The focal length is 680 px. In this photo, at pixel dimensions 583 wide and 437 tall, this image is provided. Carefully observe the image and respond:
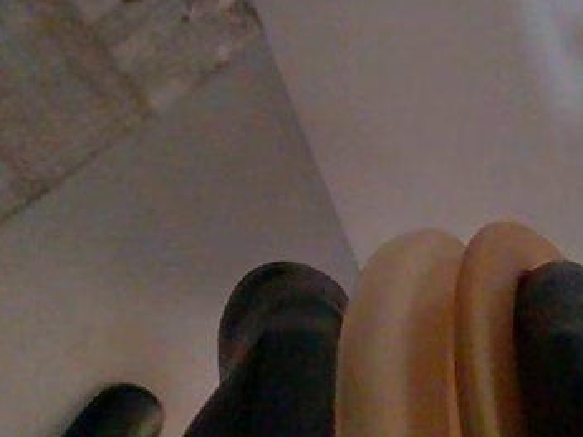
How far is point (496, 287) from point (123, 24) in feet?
1.90

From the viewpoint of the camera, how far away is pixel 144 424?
61.9 centimetres

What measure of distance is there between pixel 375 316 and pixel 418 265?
0.01 metres

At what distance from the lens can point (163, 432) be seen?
2.092 feet

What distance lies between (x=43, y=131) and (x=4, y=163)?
0.04 m

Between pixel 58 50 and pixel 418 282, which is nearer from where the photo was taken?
pixel 418 282

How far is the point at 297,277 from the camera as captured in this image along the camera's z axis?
0.312ft

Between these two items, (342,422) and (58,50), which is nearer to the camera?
(342,422)

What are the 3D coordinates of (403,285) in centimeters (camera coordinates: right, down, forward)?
(1.4, 0.8, 8.4)

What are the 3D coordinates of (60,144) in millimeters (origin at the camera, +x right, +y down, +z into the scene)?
(-193, -62, 604)

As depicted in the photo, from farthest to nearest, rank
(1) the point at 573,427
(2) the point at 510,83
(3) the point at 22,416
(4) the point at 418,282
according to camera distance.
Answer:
(3) the point at 22,416 → (2) the point at 510,83 → (4) the point at 418,282 → (1) the point at 573,427

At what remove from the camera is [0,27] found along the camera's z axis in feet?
1.94

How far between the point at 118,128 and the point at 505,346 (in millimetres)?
574

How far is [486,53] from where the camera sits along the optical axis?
31.1 cm

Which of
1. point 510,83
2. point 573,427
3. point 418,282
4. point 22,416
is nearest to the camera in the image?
point 573,427

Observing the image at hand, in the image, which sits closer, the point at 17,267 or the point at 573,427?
the point at 573,427

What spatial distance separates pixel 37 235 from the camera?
0.60m

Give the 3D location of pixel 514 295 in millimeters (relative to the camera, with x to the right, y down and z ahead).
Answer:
(29, 10, 85)

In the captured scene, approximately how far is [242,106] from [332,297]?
1.836ft

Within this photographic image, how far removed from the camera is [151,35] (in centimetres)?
61.6

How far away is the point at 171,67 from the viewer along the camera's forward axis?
2.036 ft

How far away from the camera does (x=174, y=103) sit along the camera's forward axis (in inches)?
24.58
